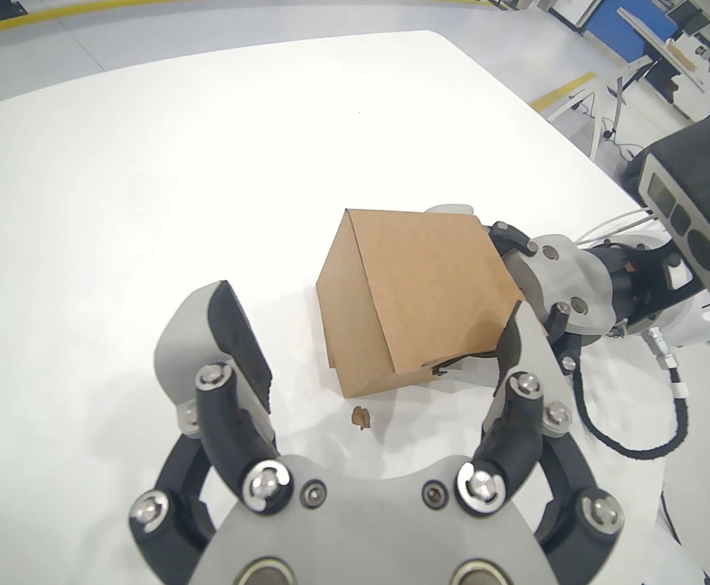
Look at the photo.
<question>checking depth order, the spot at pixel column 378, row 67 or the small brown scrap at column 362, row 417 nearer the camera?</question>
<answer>The small brown scrap at column 362, row 417 is nearer.</answer>
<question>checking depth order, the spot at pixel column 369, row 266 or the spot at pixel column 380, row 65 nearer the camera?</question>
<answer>The spot at pixel column 369, row 266 is nearer.</answer>
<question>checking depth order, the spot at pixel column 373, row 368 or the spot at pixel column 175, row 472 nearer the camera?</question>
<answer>The spot at pixel column 175, row 472 is nearer.</answer>
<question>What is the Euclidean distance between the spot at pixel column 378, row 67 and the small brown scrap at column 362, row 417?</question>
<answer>16.7 inches</answer>
